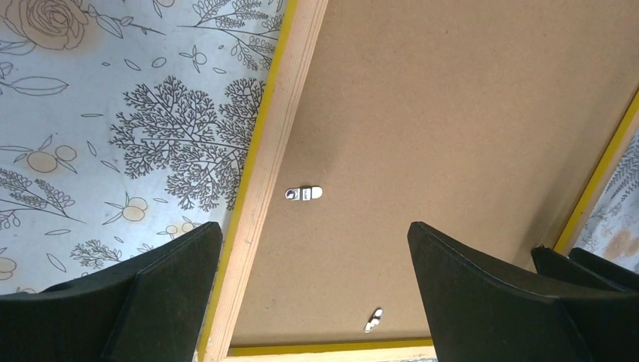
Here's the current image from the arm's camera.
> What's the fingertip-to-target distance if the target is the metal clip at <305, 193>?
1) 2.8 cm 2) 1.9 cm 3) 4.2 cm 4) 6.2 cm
4
